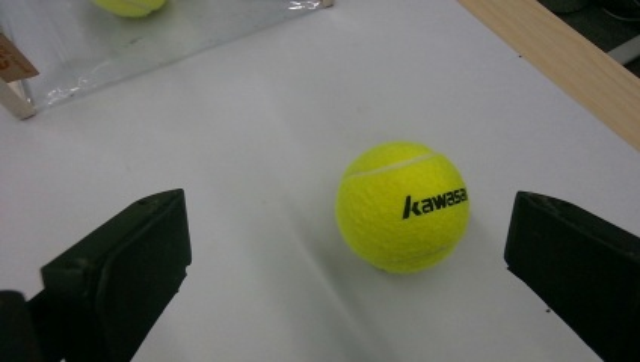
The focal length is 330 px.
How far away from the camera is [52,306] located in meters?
0.054

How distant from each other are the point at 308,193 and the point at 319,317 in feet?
0.236

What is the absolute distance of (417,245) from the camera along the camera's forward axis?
14.0 cm

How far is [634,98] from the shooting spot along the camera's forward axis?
0.263m

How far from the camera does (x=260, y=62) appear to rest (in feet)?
0.820

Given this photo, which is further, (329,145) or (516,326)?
(329,145)

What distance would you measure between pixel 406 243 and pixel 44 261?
0.196m

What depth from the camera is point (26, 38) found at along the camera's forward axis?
253 millimetres

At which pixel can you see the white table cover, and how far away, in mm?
(249,151), 216 mm

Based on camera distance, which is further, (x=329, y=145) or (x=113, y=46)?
(x=113, y=46)

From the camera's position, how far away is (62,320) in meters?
0.055

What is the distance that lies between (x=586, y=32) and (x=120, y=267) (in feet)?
5.381

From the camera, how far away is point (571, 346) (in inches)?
6.76

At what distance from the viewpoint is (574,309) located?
0.234 feet

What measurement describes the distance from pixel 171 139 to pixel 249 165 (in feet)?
0.187

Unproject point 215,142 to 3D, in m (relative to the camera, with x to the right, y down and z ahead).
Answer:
(-0.069, -0.026, 0.218)

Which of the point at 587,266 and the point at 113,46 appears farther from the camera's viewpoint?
the point at 113,46

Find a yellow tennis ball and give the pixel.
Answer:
(403, 205)

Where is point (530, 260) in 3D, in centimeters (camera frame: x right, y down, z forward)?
(5.3, 2.0, 8.2)
